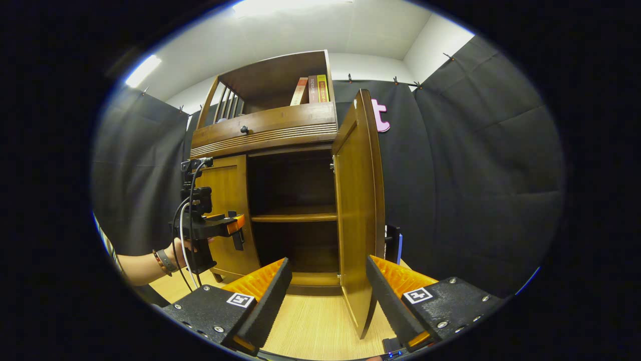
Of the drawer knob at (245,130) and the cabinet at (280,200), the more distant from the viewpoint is the cabinet.
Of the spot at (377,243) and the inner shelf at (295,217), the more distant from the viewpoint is the inner shelf at (295,217).
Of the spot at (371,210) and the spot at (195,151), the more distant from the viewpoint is the spot at (195,151).
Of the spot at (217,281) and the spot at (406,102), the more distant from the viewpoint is the spot at (406,102).
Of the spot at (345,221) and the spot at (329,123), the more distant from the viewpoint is the spot at (329,123).
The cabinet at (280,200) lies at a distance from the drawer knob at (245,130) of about 53.9 cm.
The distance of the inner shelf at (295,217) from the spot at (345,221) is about 20.6 cm.
